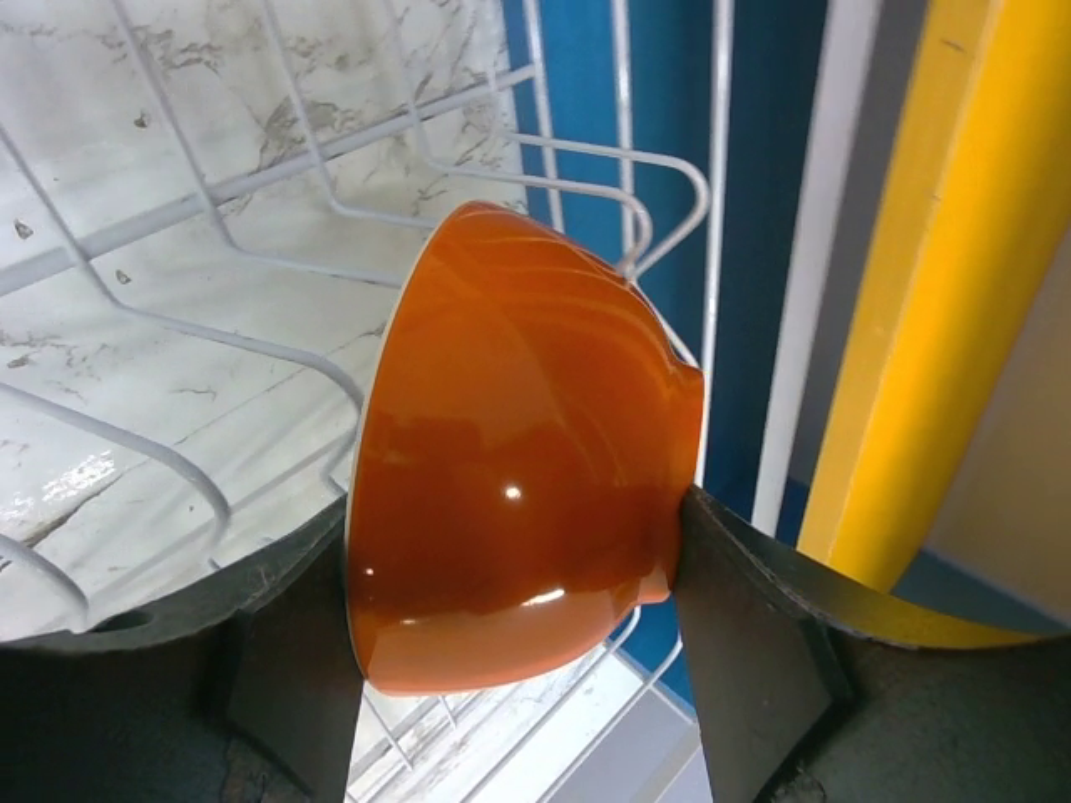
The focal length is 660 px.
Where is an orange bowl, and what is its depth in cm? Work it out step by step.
Pixel: (529, 427)
Edges: (484, 686), (565, 240)
Apparent span = sqrt((565 - 484)**2 + (686 - 240)**2) = 453 px
True span ~ 8.7 cm
Distance = focal length * true span / apparent span = 660 * 8.7 / 453 = 12.7 cm
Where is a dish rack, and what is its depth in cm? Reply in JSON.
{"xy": [231, 171], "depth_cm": 17.5}
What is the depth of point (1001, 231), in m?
0.203
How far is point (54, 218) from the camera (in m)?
0.152
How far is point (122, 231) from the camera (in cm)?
16.3
